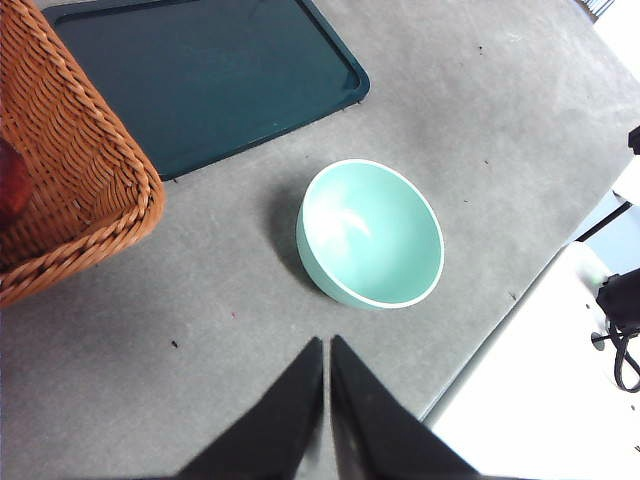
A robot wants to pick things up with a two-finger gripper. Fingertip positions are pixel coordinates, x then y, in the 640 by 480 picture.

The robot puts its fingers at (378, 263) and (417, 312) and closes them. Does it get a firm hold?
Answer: Yes

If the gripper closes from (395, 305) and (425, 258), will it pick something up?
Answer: No

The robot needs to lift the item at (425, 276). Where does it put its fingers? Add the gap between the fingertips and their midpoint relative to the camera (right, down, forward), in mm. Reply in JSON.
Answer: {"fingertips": [[372, 257], [398, 334]], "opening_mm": 63, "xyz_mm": [45, 43, 355]}

